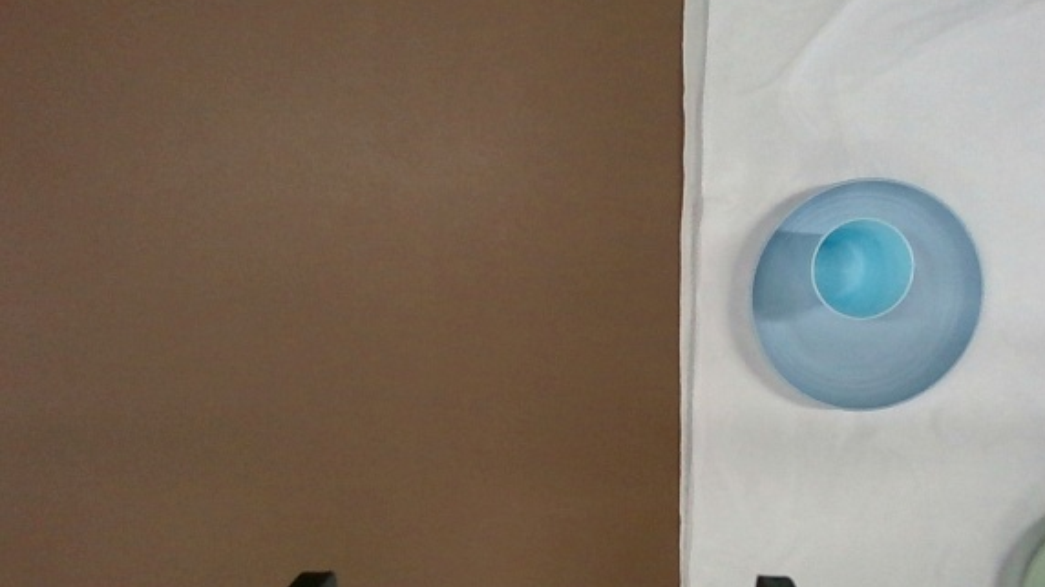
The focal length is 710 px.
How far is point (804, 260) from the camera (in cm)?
61.2
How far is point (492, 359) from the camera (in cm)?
64.3
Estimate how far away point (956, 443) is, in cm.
63.9
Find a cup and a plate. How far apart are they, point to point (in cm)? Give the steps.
Cup: pixel (863, 269), depth ~ 60.9 cm
Plate: pixel (923, 333), depth ~ 61.7 cm
Offset across the image ~ 7.9 cm
Depth offset = 61.7 - 60.9 = 0.8 cm
Total distance = sqrt(offset across the image**2 + depth offset**2) = sqrt(7.9**2 + 0.8**2) = 7.9 cm
